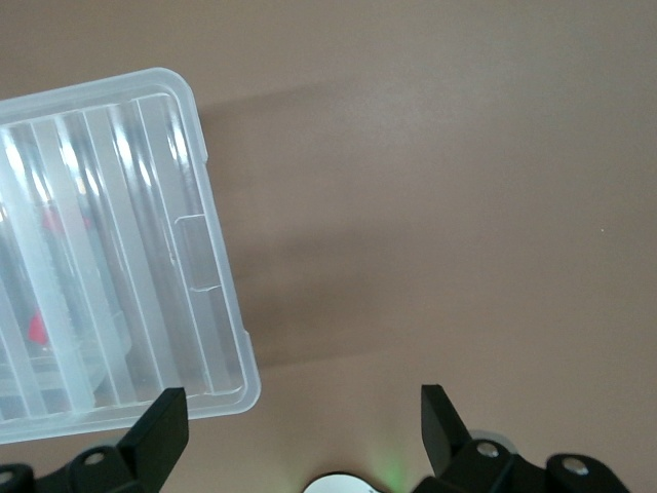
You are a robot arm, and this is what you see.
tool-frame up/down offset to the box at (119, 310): 5.2 centimetres down
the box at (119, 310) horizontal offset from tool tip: 24.1 centimetres to the left
